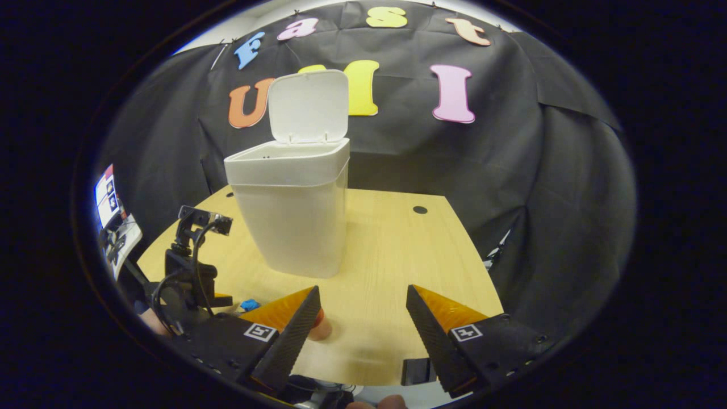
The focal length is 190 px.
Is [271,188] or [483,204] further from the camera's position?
[483,204]

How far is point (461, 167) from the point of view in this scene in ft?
2.14

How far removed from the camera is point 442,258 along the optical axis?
0.43m

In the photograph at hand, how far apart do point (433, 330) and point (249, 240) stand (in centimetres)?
54.3

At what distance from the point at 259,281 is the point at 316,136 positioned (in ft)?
1.32

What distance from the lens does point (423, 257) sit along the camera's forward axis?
0.44m

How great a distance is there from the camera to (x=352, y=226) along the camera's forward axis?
0.56 m

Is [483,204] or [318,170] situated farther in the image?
[483,204]

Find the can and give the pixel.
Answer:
(321, 329)

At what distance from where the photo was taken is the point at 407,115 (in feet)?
1.88

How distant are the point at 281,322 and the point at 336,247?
0.28 m

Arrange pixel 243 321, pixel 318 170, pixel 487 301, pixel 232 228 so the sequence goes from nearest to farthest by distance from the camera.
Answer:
pixel 243 321 < pixel 318 170 < pixel 487 301 < pixel 232 228

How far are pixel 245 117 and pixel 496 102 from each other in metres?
1.14

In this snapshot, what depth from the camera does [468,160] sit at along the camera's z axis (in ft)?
2.05

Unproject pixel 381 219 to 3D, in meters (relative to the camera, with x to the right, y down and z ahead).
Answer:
(0.054, 0.030, 0.593)

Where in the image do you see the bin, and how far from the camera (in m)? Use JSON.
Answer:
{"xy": [292, 210], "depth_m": 0.269}

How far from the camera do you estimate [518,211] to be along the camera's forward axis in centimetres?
65.1

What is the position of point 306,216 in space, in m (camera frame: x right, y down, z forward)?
(-0.094, 0.009, 0.277)

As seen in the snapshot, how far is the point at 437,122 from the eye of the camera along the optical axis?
0.56 m

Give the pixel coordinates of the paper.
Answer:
(248, 305)
